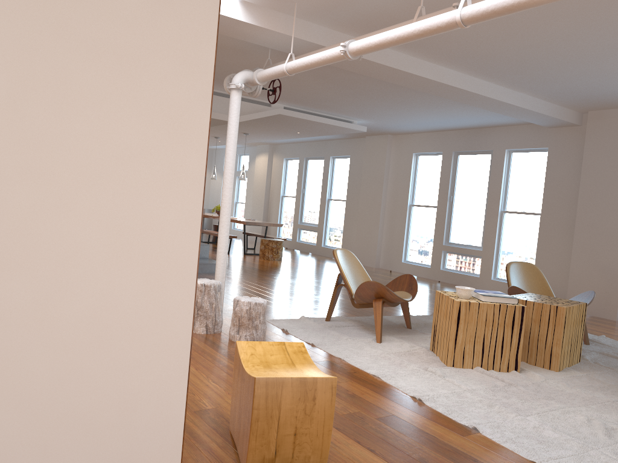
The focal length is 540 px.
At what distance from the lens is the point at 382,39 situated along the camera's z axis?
3.48 meters

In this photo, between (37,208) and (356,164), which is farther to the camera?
(356,164)

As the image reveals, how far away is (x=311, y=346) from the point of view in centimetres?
428

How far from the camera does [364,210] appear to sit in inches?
442

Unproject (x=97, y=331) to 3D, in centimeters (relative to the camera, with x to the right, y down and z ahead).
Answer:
(-50, 24, 127)

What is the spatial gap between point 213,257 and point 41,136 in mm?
9051

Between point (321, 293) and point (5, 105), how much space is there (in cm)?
604

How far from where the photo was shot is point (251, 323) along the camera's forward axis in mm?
4207

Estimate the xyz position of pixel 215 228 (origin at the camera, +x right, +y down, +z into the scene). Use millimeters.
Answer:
(-2342, -68, 13358)

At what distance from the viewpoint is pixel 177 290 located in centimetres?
138

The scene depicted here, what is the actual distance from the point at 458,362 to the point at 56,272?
3.40 metres

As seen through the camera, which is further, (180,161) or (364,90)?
(364,90)

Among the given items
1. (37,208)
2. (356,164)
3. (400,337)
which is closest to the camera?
(37,208)

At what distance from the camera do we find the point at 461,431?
2843mm

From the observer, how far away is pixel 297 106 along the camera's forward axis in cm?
862

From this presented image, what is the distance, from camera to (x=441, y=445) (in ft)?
8.68

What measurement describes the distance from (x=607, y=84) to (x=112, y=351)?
637 centimetres

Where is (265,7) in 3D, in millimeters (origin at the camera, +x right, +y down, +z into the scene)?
(-379, -1940, 4631)

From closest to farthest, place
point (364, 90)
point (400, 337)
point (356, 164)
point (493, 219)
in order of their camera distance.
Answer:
point (400, 337)
point (364, 90)
point (493, 219)
point (356, 164)

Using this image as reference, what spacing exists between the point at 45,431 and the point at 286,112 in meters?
7.63

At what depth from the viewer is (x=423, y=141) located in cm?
1012

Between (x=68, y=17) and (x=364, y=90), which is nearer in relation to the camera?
(x=68, y=17)

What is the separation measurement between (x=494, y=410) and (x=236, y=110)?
3.23 meters
